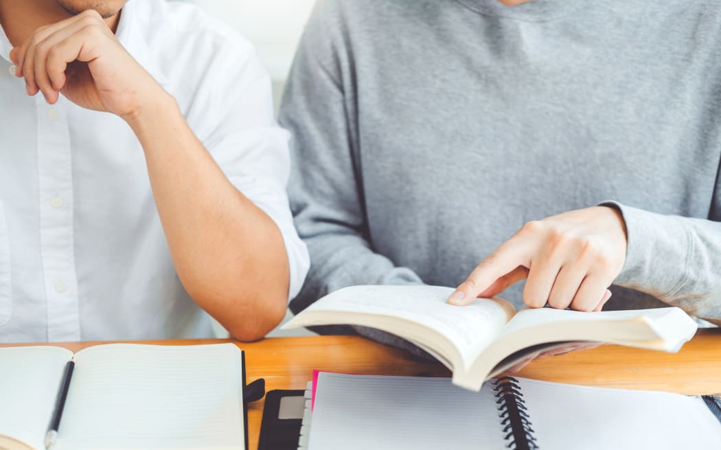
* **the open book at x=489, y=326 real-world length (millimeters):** 290
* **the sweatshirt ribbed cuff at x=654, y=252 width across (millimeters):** 86
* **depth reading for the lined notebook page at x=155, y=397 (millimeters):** 800
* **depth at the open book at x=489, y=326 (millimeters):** 761
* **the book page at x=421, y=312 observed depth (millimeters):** 730
